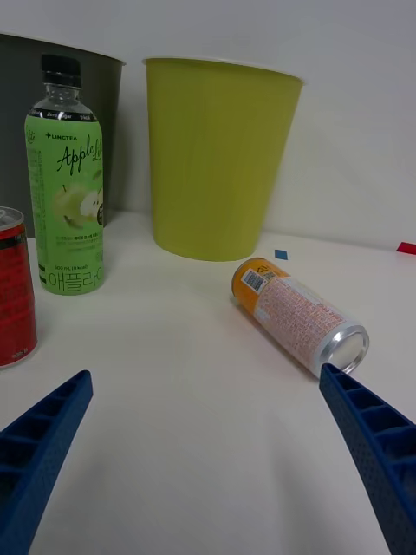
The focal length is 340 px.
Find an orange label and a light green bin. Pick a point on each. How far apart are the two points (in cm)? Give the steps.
Orange label: pixel (247, 284), depth: about 32.9 cm
Light green bin: pixel (217, 149), depth: about 38.8 cm
Offset in the image plane: about 15.5 cm
Depth offset = 38.8 - 32.9 = 5.9 cm
Straight-line distance = sqrt(offset in the image plane^2 + depth offset^2) = sqrt(15.5^2 + 5.9^2) = 16.6 cm
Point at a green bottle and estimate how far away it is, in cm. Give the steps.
Location: (64, 145)
Edge pixels: (58, 56), (74, 294)
Size in the image = sqrt((74 - 58)^2 + (294 - 56)^2) = 239 px
Actual size: about 20.4 cm
Depth = focal length * actual size / size in the image = 340 * 20.4 / 239 = 29.0 cm
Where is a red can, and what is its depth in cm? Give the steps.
Location: (17, 324)
Edge pixels: (18, 211), (18, 360)
Size in the image = 360 - 211 = 149 px
Actual size: about 10.6 cm
Depth = focal length * actual size / size in the image = 340 * 10.6 / 149 = 24.2 cm
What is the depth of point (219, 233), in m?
0.444
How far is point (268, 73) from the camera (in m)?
0.351
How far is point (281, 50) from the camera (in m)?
0.476
